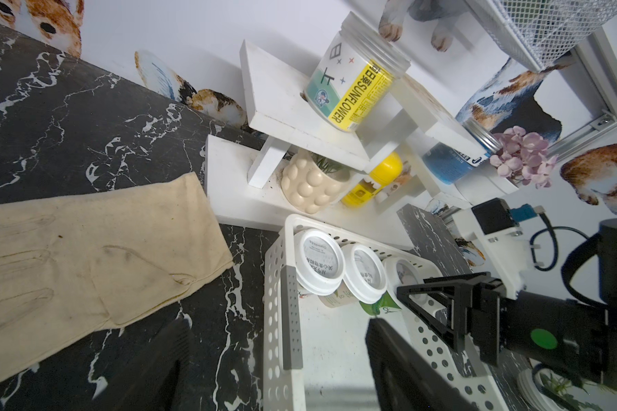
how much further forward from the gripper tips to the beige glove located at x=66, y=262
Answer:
0.088 m
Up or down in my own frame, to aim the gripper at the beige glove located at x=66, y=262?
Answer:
down
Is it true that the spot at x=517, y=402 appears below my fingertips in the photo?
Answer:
yes
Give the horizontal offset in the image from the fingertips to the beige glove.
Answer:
0.180 m to the left
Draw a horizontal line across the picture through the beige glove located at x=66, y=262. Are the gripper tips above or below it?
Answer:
below
